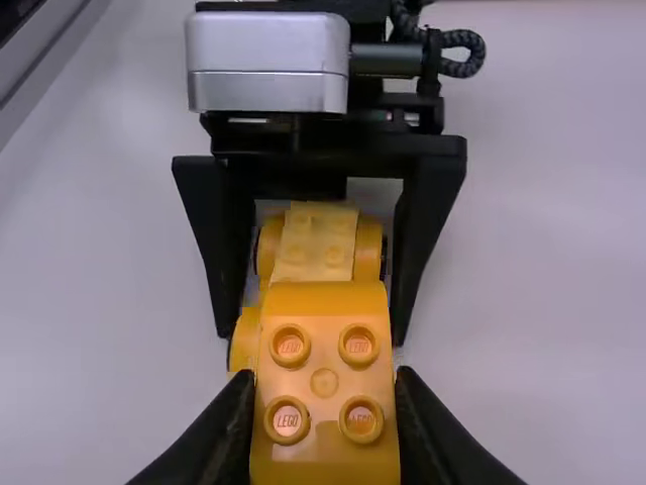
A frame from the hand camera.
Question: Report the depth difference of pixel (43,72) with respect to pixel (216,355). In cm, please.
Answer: 12.8

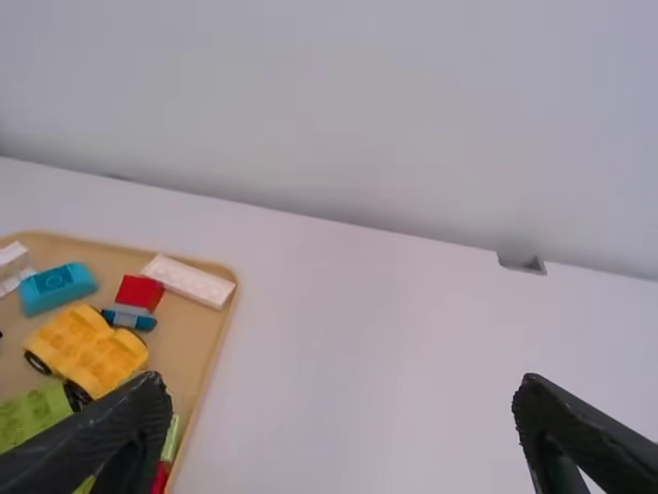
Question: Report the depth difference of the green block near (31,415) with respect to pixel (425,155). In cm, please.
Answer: -20.0

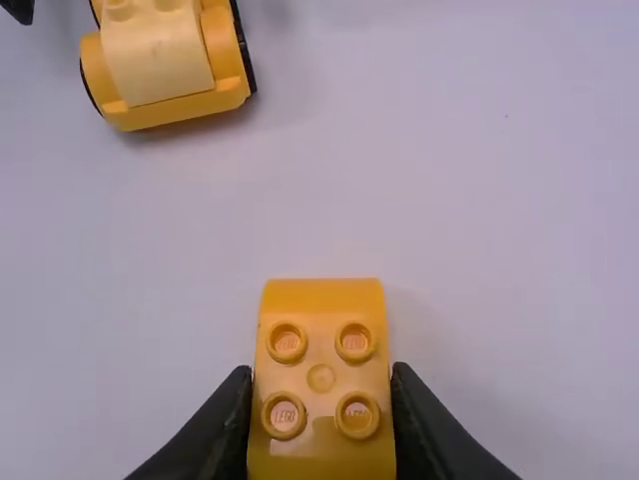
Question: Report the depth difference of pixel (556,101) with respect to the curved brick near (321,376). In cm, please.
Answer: 6.7

